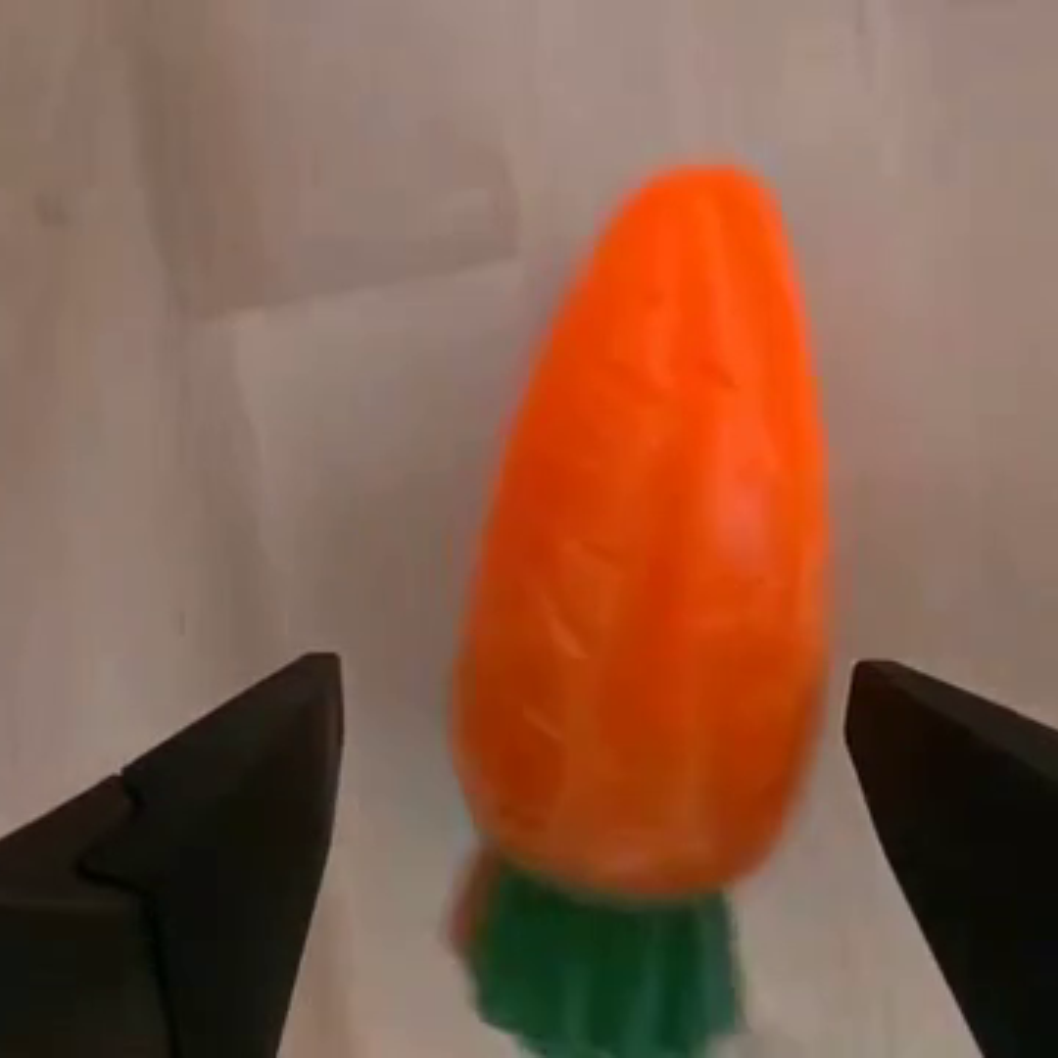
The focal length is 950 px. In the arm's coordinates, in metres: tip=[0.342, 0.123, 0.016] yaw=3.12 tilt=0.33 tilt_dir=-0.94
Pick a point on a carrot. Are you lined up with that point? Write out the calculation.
Carrot: pixel (648, 653)
Spot straight below the gripper: (582, 696)
Error right in the picture ≈ 0.008 m
Error up in the picture ≈ 0.009 m
Picture right, in the arm's axes = (cos(yaw), sin(yaw)) = (cos(3.12), sin(3.12)) = (-1.000, 0.022)
Picture up, in the arm's axes = (-sin(yaw), cos(yaw)) = (-0.022, -1.000)
Move = error right * picture right + error up * picture up = 0.008 * (-1.000, 0.022) + 0.009 * (-0.022, -1.000) = (-0.008, -0.009) m
New position = tip + move = (0.342, 0.123) + (-0.008, -0.009) = (0.334, 0.114) m
Distance to move = sqrt((-0.008)^2 + (-0.009)^2) = 0.012 m
Lined up (within 0.02 m)? 0.012 < 0.02, so yes
